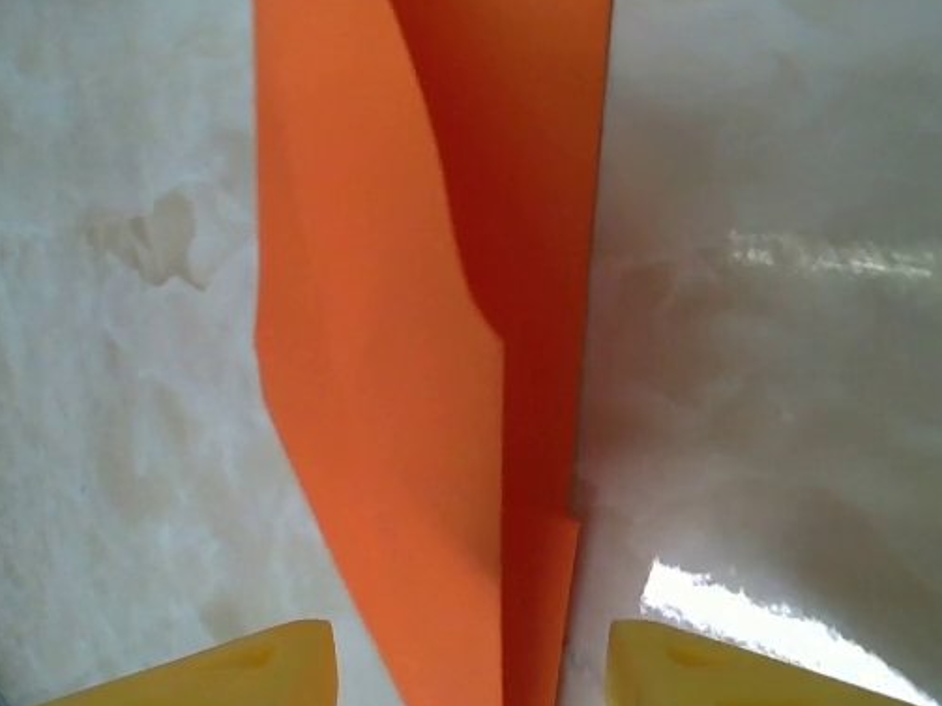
Q1. Is the thin bright orange paper sheet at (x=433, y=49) at a distance of less than 20 cm from the tips of the gripper fingers? Yes or no?
A1. Yes.

